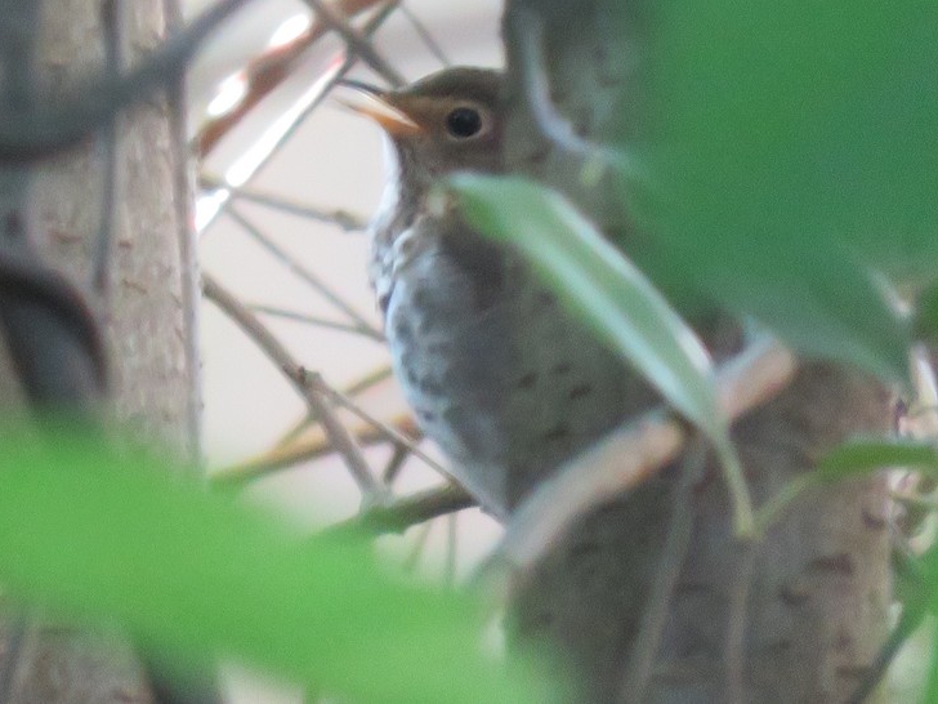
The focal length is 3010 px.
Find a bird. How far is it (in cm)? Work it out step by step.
Pixel: (443, 268)
Opposite edges: (421, 79), (483, 509)
Apparent span = √((483 - 421)² + (509 - 79)²) = 434 px
Real span ≈ 10.2 cm
Depth = focal length × real span / apparent span = 3010 × 10.2 / 434 = 70.7 cm
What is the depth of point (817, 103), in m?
0.283
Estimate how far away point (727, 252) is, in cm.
28.4
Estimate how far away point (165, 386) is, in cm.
53.6
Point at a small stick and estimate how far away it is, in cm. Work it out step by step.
Pixel: (300, 386)
Opposite edges: (208, 273), (383, 500)
Apparent span = √((383 - 208)² + (500 - 273)²) = 287 px
Real span ≈ 6.3 cm
Depth = focal length × real span / apparent span = 3010 × 6.3 / 287 = 66.1 cm
